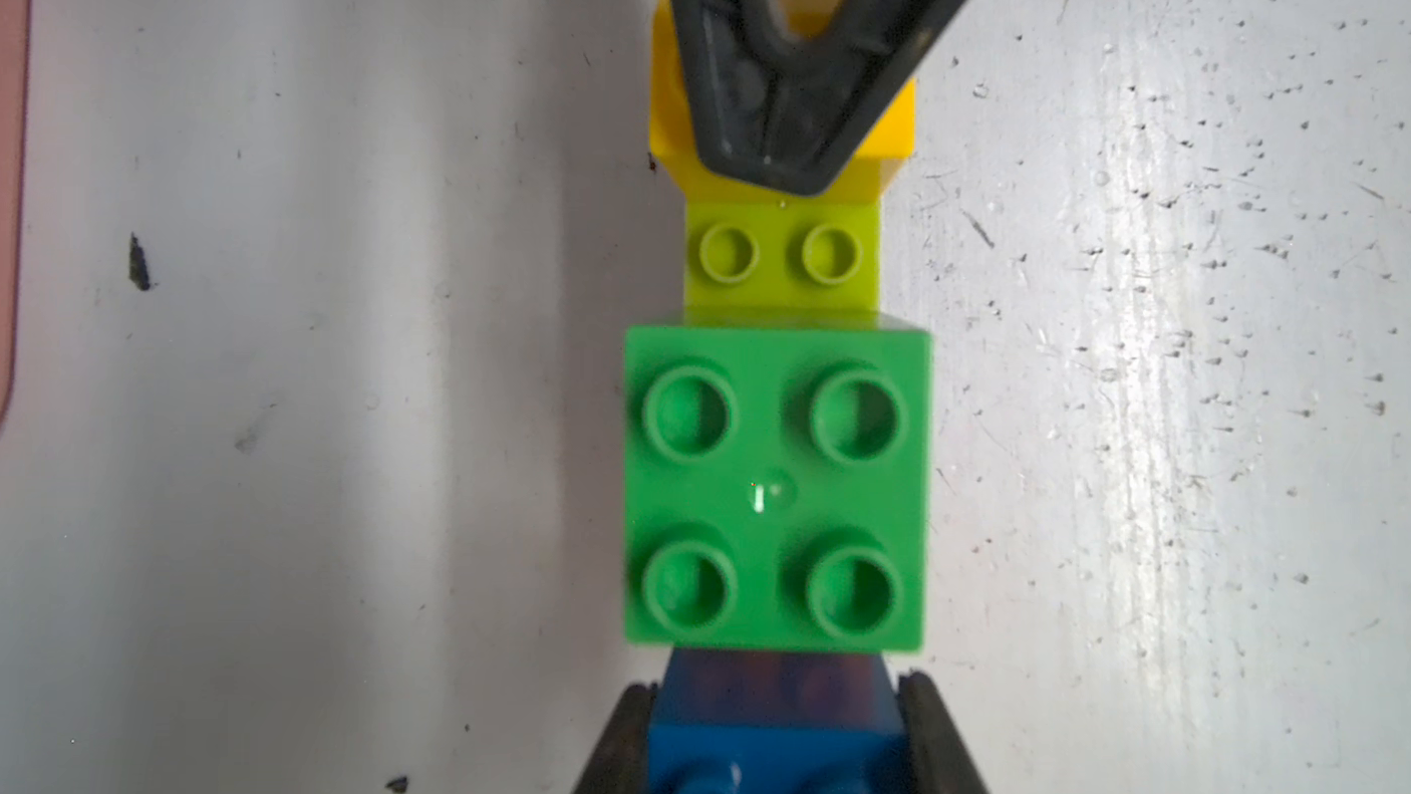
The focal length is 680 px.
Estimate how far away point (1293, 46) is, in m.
0.165
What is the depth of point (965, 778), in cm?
7.4
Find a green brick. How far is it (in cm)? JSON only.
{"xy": [780, 408], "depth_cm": 7.7}
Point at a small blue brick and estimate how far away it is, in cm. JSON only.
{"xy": [780, 763], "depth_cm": 7.4}
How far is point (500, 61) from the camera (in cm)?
17.1
